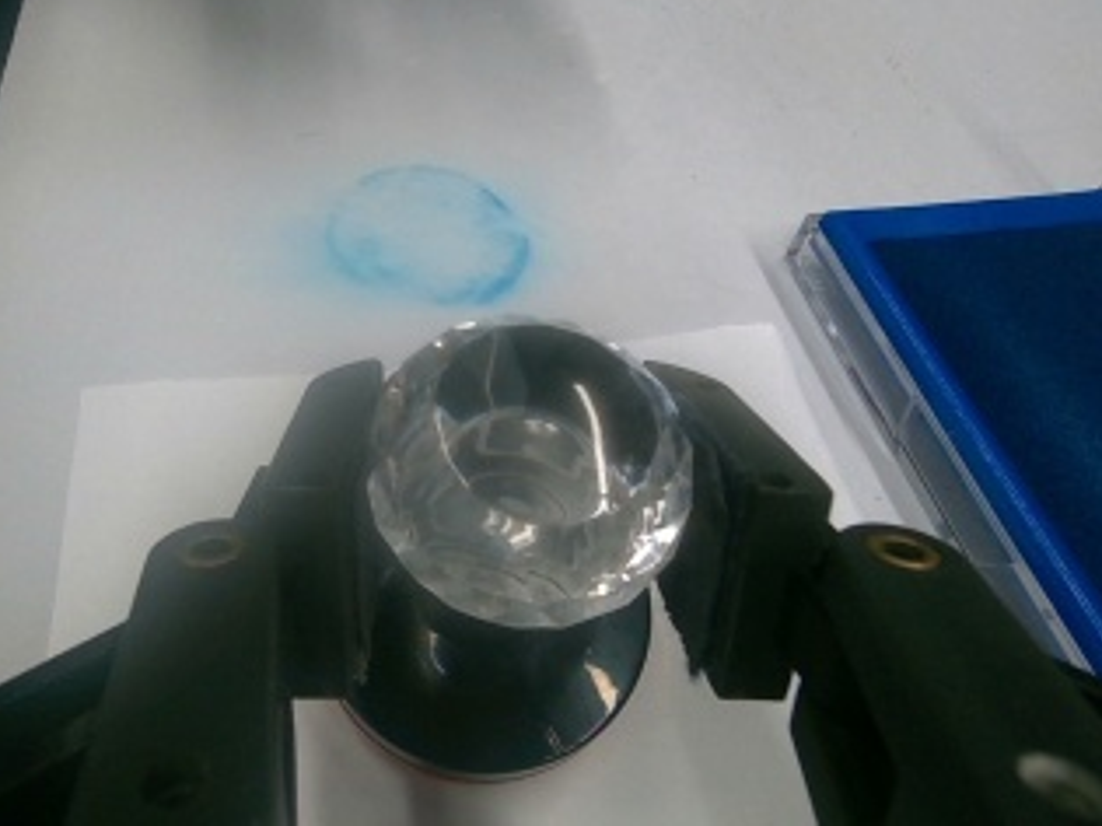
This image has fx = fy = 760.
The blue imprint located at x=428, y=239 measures 4.7 cm across.
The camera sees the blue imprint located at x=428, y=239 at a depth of 18.0 cm.
